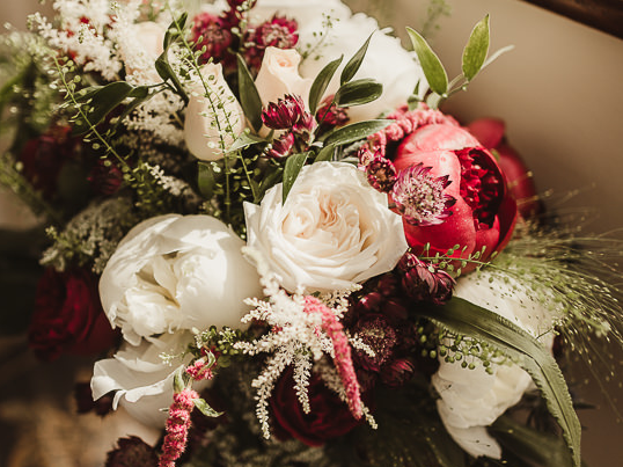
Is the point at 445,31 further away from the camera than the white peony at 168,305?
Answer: yes
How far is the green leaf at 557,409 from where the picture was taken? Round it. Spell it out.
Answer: sixty-nine centimetres
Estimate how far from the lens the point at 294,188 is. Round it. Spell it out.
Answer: sixty-nine centimetres
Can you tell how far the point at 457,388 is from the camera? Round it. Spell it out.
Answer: seventy-two centimetres
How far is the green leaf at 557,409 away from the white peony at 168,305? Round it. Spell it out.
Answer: twenty-four centimetres
